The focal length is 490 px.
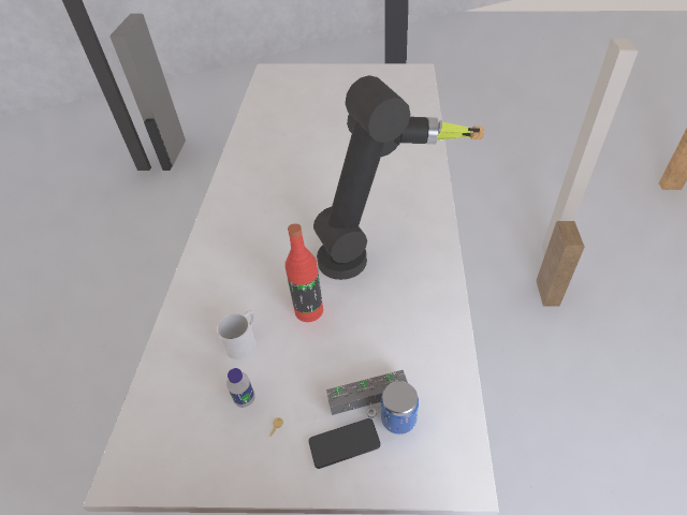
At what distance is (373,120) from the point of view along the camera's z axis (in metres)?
1.080

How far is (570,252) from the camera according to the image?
6.598ft

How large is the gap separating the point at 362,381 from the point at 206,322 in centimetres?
45.9

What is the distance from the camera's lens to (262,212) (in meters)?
1.609

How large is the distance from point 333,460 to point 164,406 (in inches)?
16.33

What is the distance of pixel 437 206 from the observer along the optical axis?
1585 mm

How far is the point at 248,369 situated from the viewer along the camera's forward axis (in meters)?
1.212

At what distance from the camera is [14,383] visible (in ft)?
7.171

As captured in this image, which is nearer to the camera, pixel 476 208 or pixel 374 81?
pixel 374 81

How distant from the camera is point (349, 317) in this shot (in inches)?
51.24

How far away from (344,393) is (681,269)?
7.036 feet

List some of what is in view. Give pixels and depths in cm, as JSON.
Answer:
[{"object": "box", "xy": [361, 392], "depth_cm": 110.6}, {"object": "jar", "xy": [399, 407], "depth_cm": 101.2}, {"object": "bottle", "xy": [303, 278], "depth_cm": 117.3}]

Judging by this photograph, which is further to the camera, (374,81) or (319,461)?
(374,81)

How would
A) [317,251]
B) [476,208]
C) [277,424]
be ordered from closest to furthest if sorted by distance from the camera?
[277,424] → [317,251] → [476,208]

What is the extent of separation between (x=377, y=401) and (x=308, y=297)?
30.0 cm

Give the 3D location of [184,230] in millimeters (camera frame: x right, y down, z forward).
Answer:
(-876, -152, 2794)

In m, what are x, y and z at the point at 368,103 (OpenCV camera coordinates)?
(0.056, -0.338, 1.081)

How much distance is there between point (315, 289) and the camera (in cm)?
122.1
